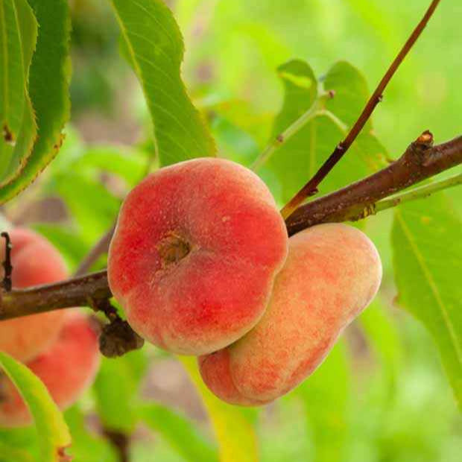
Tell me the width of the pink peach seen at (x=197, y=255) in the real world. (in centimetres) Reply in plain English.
To grasp the pink peach seen at (x=197, y=255), the gripper must open about 6.3 cm.
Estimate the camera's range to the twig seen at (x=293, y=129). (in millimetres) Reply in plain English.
The twig seen at (x=293, y=129) appears at a camera distance of 520 mm.
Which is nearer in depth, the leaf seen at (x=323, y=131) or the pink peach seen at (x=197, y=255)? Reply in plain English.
Out of the leaf seen at (x=323, y=131) and the pink peach seen at (x=197, y=255), closest to the camera is the pink peach.
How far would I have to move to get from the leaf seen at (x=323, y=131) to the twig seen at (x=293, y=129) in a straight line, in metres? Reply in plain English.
The real-world distance between the leaf seen at (x=323, y=131) and the twig seen at (x=293, y=129) is approximately 0.053 m.
